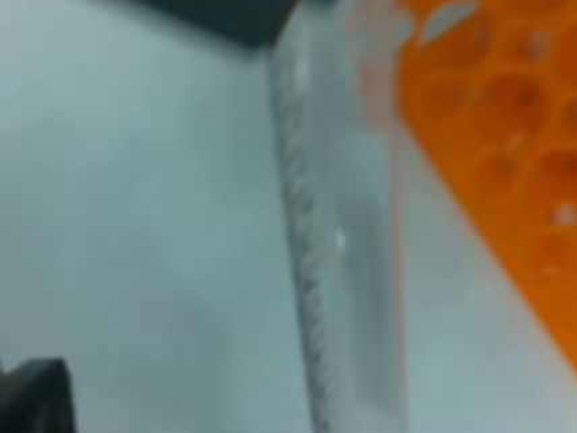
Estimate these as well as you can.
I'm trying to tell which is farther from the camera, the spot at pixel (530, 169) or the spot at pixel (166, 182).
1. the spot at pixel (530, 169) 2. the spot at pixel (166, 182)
2.
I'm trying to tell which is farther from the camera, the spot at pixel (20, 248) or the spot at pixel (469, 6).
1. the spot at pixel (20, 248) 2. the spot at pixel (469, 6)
1.
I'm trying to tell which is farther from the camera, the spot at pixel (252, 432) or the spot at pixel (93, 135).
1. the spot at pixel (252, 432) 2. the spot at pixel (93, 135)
2.
